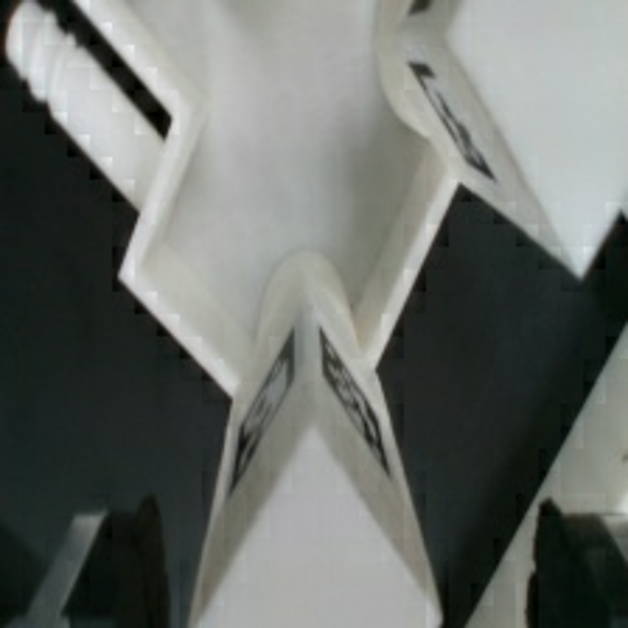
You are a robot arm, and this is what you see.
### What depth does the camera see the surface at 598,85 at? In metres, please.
Roughly 0.063 meters from the viewpoint.

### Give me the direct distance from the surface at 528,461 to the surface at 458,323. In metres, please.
Approximately 0.046 meters.

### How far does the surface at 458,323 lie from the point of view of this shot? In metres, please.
Close to 0.167 meters.

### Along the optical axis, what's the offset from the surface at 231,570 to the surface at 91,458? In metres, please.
By about 0.097 meters.

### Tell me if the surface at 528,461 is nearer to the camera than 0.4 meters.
Yes.

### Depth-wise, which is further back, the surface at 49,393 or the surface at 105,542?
The surface at 49,393 is more distant.

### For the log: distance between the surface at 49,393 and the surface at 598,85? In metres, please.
Straight line: 0.175 meters.

